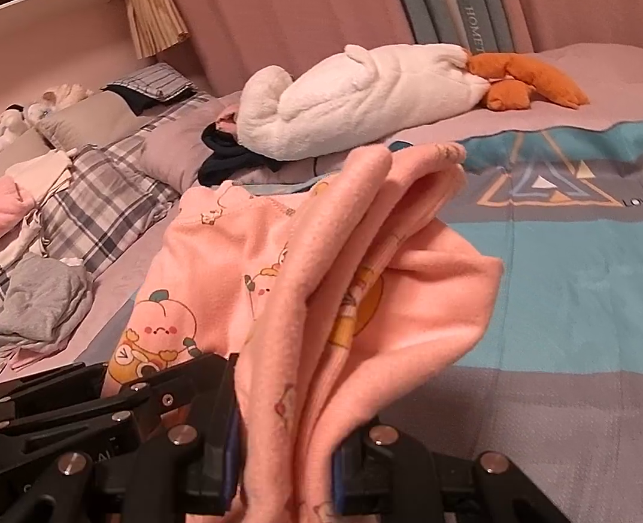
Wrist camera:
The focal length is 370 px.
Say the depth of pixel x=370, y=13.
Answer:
roughly 1122 mm
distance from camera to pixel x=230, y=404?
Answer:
roughly 91 mm
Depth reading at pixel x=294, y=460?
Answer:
roughly 85 mm
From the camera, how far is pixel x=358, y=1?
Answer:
roughly 1102 mm
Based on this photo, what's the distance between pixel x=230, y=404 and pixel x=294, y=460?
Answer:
roughly 23 mm
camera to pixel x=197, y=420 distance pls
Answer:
roughly 85 mm
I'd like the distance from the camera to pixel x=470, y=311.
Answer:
roughly 107 mm
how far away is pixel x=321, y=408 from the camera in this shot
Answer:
roughly 91 mm
